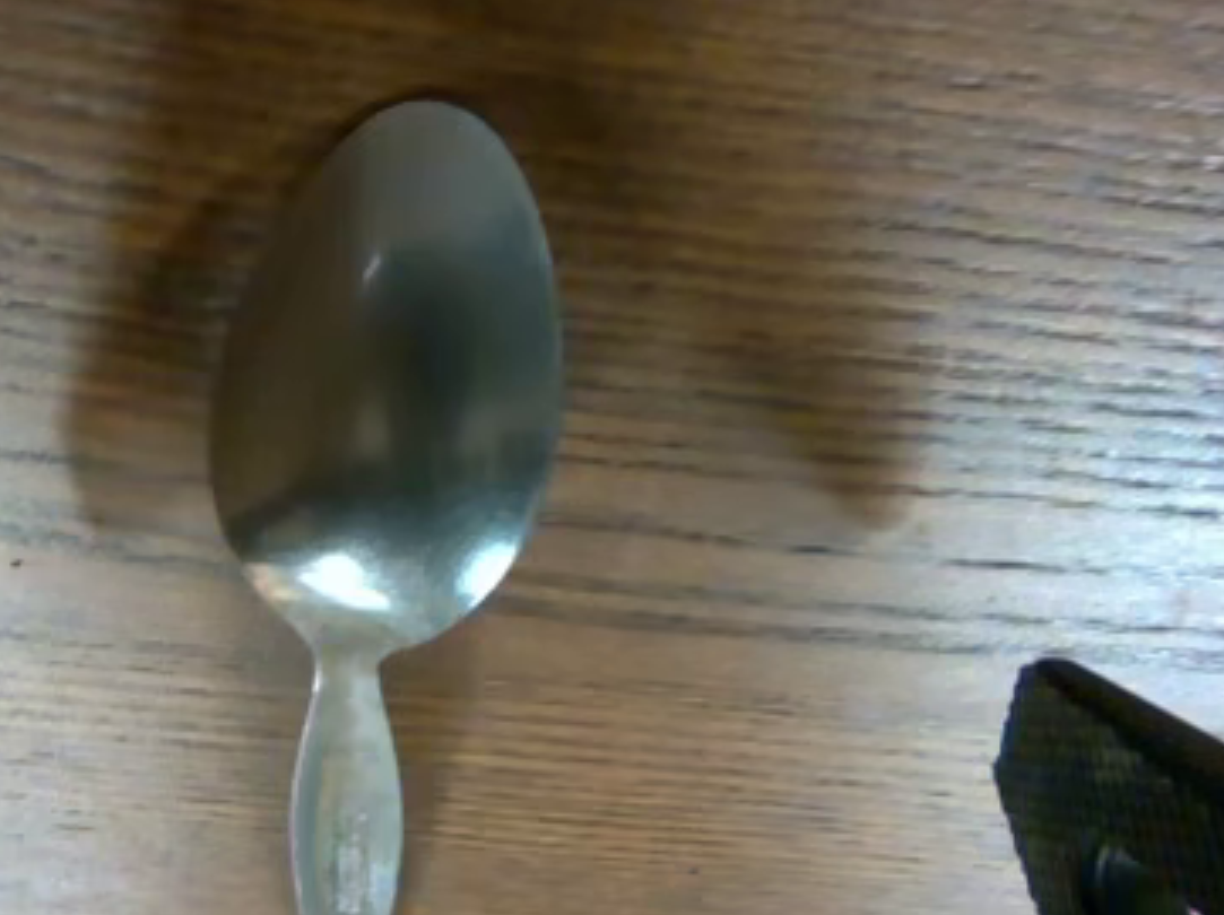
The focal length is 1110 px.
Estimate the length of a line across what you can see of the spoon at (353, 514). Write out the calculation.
True size ≈ 2.6 cm
Opposite edges: (212, 467), (505, 565)
Size in the image = sqrt((505 - 212)^2 + (565 - 467)^2) = 309 px
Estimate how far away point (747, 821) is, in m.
0.125
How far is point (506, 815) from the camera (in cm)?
12.6
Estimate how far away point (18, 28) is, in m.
0.084
